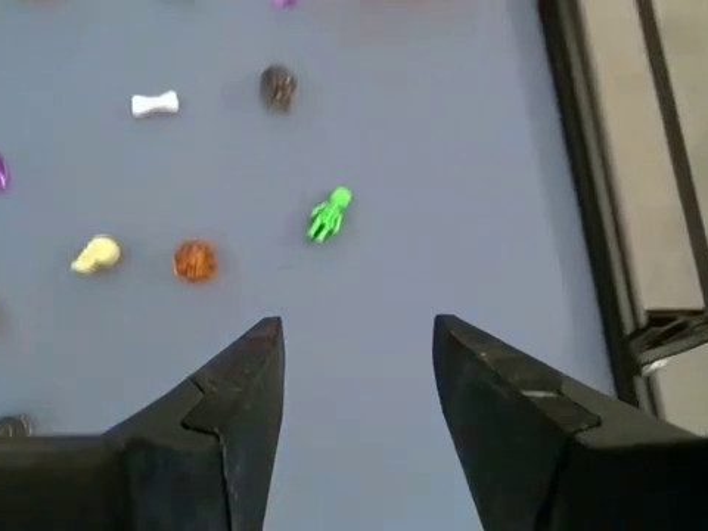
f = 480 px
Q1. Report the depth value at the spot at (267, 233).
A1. I'd say 27.5cm.

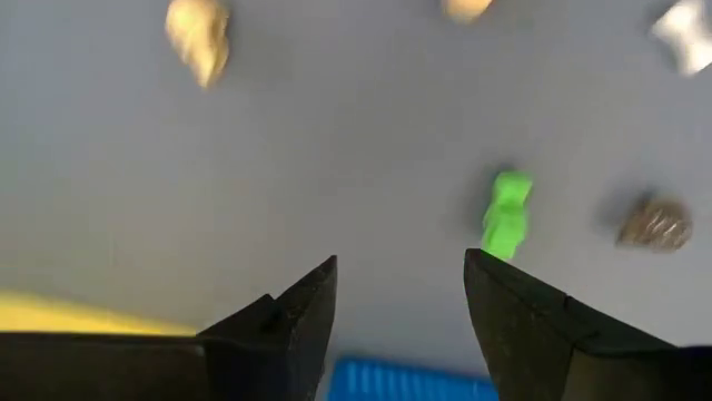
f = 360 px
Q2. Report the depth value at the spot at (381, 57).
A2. I'd say 12.2cm.

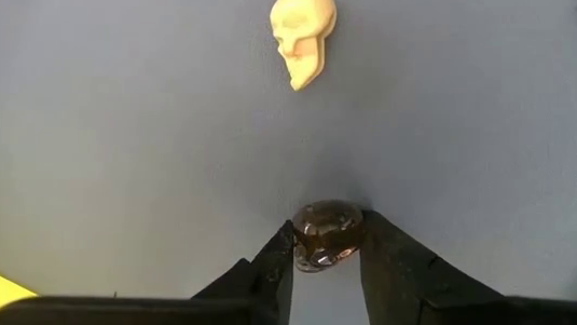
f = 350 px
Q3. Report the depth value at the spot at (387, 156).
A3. I'd say 9.8cm.

